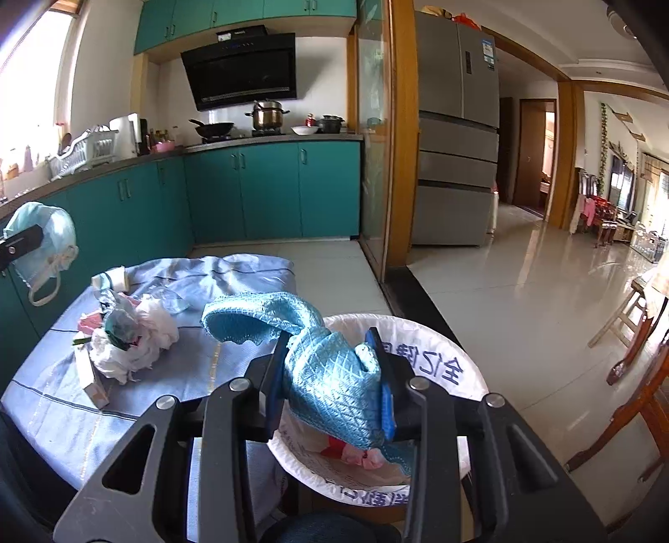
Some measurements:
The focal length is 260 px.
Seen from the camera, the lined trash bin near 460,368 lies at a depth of 0.31m.
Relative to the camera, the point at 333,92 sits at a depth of 1.83m.
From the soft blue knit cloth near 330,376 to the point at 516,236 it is 2.91m.
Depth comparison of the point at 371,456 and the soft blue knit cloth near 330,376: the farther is the point at 371,456.
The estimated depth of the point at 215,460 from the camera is 0.04m.
